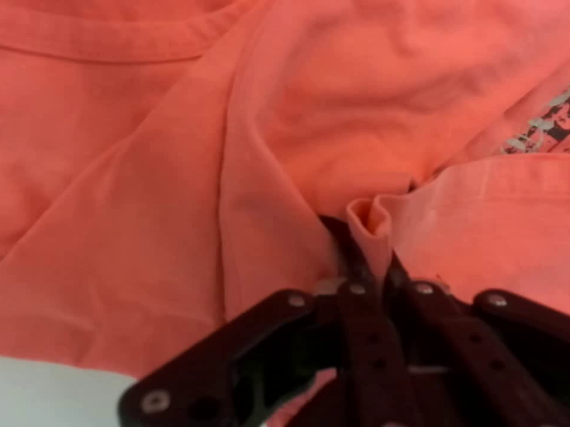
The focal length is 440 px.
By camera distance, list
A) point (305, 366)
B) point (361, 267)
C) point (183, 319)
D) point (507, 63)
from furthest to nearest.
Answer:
point (183, 319) > point (507, 63) > point (361, 267) > point (305, 366)

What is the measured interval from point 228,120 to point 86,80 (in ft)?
0.16

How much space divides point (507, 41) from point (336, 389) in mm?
141

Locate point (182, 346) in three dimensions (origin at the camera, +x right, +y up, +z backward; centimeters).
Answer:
(-4.5, -5.9, -19.2)

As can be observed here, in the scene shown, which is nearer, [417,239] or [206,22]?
[206,22]

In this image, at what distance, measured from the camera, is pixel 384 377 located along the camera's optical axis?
0.09 m

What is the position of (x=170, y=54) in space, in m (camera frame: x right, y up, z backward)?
(-0.039, 0.054, -0.148)

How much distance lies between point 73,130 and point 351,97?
98 millimetres

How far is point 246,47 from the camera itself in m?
0.15

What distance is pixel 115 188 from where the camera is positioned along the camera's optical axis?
160 millimetres

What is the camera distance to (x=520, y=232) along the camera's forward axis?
0.21 metres

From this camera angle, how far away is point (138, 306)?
0.593 ft

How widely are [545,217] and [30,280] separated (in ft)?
0.74

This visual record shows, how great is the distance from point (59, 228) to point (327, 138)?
4.17 inches

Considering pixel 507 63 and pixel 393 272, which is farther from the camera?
pixel 507 63

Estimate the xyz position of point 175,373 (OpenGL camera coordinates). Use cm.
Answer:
(-2.3, -3.4, -9.3)

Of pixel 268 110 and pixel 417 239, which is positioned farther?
pixel 417 239

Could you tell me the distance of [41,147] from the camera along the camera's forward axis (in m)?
0.15

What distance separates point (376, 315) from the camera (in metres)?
0.11

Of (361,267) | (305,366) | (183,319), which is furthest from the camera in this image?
(183,319)

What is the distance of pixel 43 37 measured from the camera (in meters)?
0.14

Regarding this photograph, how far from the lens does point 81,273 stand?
0.17 meters

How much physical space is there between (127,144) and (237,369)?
3.77 inches
